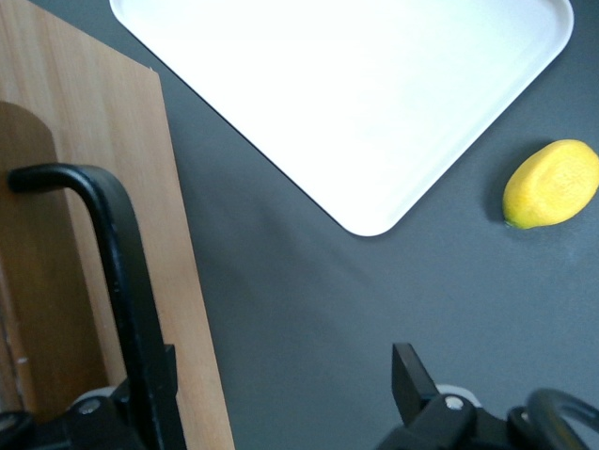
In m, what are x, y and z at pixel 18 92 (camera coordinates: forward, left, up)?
(0.141, 0.109, 0.051)

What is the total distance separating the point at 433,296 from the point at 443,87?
0.655ft

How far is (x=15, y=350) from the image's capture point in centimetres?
11.0

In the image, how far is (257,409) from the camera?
410 millimetres

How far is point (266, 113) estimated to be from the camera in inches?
14.33

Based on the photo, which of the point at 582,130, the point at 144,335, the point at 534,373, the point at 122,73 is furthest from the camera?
the point at 534,373

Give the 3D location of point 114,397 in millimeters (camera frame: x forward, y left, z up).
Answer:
(106, 55, -51)

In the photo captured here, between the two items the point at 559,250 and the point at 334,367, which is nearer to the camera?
the point at 559,250

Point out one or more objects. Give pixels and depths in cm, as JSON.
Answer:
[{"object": "black handle", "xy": [120, 281], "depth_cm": 10.8}, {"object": "yellow lemon", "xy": [553, 184], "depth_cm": 28.8}, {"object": "cream tray", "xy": [375, 93], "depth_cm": 34.3}]

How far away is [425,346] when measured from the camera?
36.5 cm

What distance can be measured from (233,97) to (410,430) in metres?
0.351

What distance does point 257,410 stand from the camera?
410 millimetres

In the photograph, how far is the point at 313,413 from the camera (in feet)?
1.303

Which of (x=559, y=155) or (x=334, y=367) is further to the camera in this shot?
(x=334, y=367)

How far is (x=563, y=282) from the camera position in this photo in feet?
1.093

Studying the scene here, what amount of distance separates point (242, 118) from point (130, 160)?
0.580ft

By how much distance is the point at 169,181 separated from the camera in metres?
0.268

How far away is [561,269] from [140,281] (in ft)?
1.206
